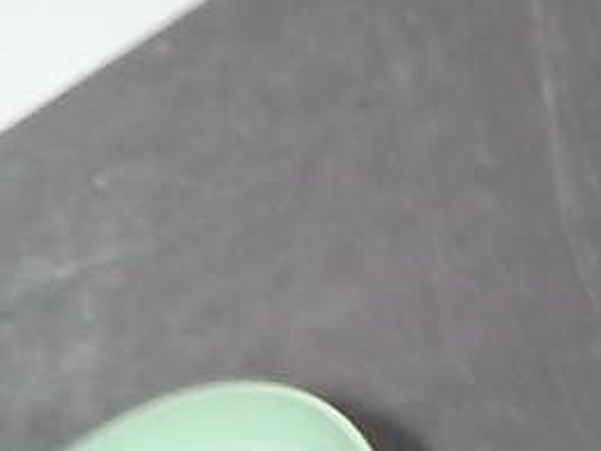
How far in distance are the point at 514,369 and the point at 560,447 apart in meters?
0.039

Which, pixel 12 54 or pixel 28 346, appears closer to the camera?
pixel 28 346

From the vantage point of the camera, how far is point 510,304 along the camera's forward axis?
34.8 cm

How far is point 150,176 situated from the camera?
0.599 metres

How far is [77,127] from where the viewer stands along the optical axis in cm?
73.4

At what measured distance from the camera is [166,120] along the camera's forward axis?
64.8 cm

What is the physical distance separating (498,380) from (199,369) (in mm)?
145

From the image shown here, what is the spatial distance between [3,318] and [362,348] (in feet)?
0.876

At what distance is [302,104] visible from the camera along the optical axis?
22.02 inches

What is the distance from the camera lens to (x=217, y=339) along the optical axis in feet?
1.427

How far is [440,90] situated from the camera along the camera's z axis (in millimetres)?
486

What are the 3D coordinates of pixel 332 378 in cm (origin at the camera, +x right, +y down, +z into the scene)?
(1.2, 5.6, 37.3)

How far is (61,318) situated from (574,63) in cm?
27.7

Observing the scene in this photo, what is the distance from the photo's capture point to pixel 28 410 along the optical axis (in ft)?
1.569

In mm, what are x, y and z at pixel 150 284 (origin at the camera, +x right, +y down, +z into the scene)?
(-73, 29, 503)

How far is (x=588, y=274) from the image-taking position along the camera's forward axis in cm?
33.8

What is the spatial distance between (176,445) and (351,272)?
0.334 ft

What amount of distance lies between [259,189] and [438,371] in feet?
0.638

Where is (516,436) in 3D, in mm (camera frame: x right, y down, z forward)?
(64, 63, 303)
